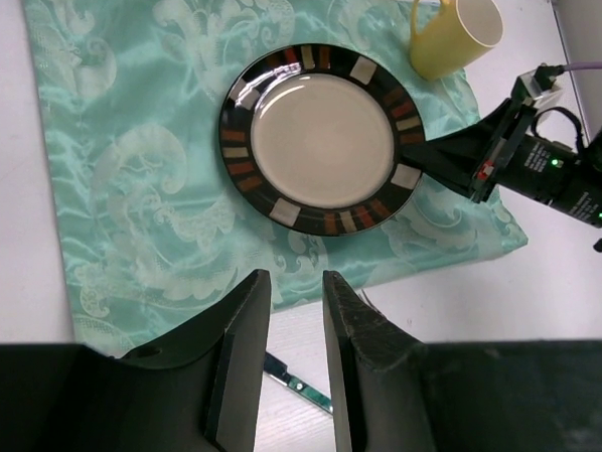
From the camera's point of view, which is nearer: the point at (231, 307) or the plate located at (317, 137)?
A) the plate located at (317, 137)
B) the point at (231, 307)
B
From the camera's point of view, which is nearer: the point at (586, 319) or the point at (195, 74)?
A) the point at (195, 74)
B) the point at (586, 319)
A
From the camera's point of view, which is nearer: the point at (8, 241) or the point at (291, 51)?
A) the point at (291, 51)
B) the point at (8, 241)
B
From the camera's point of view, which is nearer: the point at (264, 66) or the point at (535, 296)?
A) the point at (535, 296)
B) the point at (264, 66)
B
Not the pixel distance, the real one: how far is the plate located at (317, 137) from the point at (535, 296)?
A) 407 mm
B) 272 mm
A
